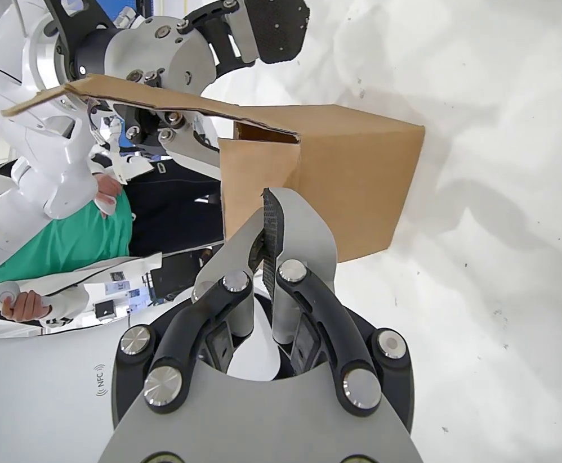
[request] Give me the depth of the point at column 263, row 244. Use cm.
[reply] About 11.5 centimeters.
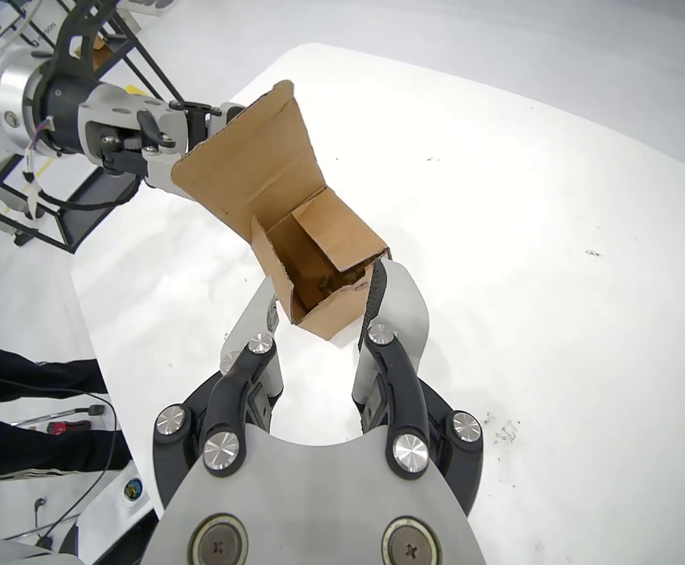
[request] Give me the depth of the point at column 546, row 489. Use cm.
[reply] About 15.9 centimeters.
